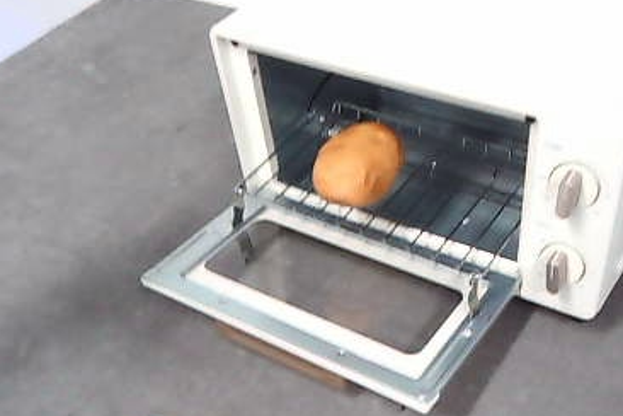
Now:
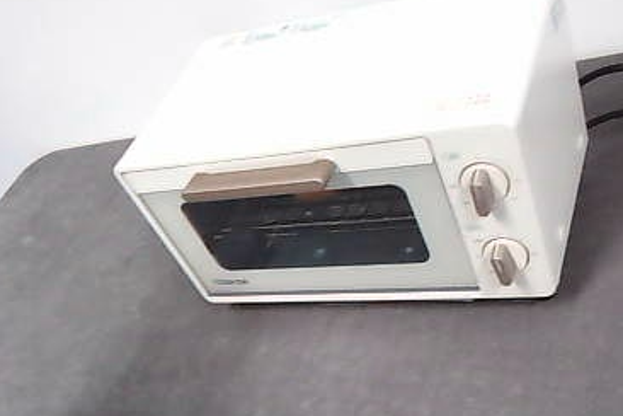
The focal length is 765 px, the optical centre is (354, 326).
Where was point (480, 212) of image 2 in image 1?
[559, 212]
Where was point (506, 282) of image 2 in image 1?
[552, 290]
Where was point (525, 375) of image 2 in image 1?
[533, 385]
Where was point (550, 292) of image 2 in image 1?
[588, 316]
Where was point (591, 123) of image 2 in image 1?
out of view
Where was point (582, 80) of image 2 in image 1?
out of view
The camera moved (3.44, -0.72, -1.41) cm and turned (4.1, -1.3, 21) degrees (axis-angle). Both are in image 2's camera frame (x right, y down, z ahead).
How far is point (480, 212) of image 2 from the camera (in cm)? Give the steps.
Same point in image 1: (559, 212)
Lens distortion: small
Without the rotation = (559, 212) rotated by (-4.1, 1.3, -21) degrees = (530, 197)
Disparity in x = 530 - 480 = 50 px
Pixels from centre = 530 - 354 = 176 px
Depth = (focal length × move right - pixels from centre × move ahead) / disparity = (765 × 3.44 - 176 × (-1.41)) / 50 = (2631.6 - (-248.16)) / 50 = 2879.76 / 50 = 57.6 cm
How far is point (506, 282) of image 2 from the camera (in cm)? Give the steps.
Same point in image 1: (552, 290)
Lens distortion: small
Without the rotation = (552, 290) rotated by (-4.1, 1.3, -21) degrees = (553, 272)
Disparity in x = 553 - 506 = 47 px
Pixels from centre = 553 - 354 = 199 px
Depth = (focal length × move right - pixels from centre × move ahead) / disparity = (765 × 3.44 - 199 × (-1.41)) / 47 = (2631.6 - (-280.59)) / 47 = 2912.19 / 47 = 62.0 cm
